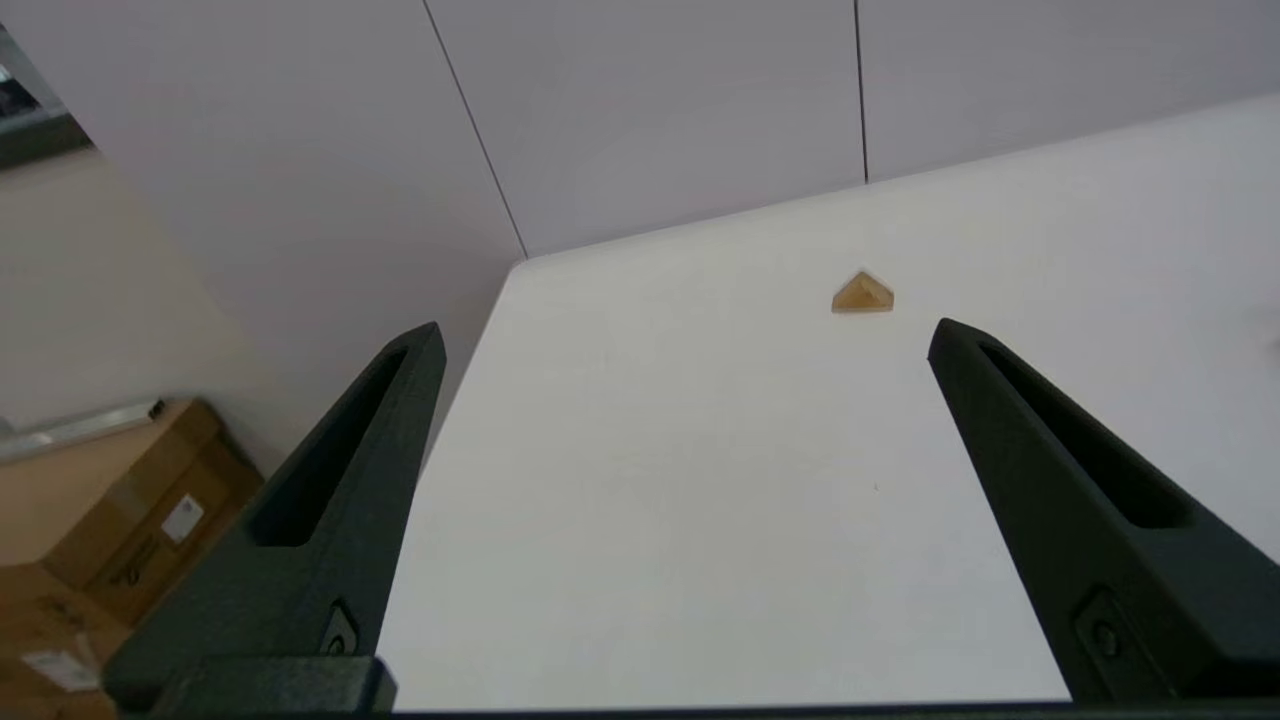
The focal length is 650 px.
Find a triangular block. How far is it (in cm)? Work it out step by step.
Pixel: (863, 293)
Edges: (837, 292), (890, 290)
Apparent size = sqrt((890 - 837)**2 + (292 - 290)**2) = 53 px
True size ~ 4.1 cm
Distance from the camera = focal length * true size / apparent size = 650 * 4.1 / 53 = 50.3 cm
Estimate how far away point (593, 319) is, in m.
0.621
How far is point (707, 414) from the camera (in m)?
0.470
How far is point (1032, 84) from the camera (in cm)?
64.4
